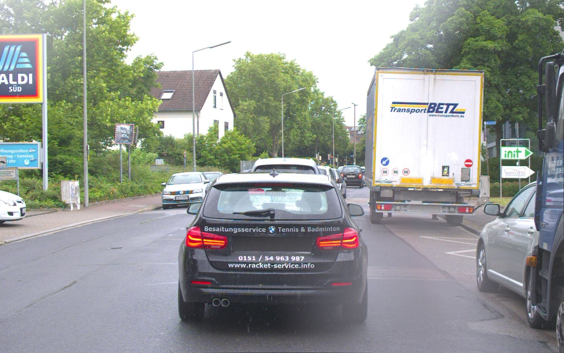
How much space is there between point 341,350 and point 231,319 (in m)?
1.51

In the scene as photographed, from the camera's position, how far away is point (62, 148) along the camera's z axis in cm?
4253

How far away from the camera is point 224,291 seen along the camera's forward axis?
8571mm

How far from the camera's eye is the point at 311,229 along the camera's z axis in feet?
28.2

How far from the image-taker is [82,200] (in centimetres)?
3549

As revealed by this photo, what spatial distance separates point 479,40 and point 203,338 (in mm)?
45210

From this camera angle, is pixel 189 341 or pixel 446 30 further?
pixel 446 30

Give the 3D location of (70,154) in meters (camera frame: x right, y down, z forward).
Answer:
(-8.76, -0.74, 42.03)

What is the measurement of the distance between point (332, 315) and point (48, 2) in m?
42.1

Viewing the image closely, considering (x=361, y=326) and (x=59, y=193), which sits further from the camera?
(x=59, y=193)

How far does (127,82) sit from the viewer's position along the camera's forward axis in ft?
181

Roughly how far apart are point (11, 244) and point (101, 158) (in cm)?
2423

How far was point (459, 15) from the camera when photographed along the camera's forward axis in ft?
190

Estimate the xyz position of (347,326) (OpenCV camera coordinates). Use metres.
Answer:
(0.59, 1.32, 8.78)

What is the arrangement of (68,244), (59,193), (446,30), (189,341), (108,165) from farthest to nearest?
(446,30) > (108,165) > (59,193) > (68,244) > (189,341)

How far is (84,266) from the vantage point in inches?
606

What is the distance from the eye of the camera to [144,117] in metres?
47.4

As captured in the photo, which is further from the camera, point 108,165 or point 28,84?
point 108,165

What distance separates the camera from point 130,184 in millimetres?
45306

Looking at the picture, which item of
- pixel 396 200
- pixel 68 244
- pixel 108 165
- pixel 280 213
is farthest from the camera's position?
pixel 108 165

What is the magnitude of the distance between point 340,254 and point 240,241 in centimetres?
87

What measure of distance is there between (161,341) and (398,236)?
13.6 meters

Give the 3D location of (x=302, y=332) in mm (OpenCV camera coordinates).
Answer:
(188, 1348, 8582)
